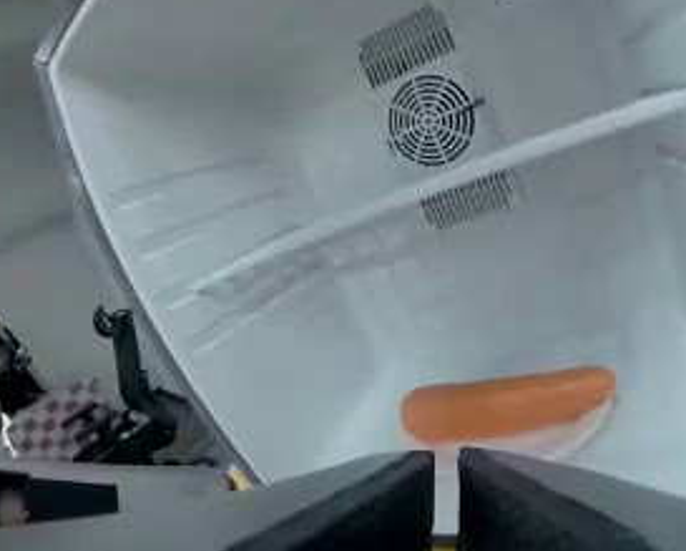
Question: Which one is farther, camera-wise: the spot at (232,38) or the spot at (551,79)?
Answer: the spot at (232,38)

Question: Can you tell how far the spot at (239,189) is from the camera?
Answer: 37.9 cm

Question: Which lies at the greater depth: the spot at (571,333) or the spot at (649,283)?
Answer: the spot at (571,333)

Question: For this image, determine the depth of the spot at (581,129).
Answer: 13.8 cm

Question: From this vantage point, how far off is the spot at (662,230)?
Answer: 26.0 cm

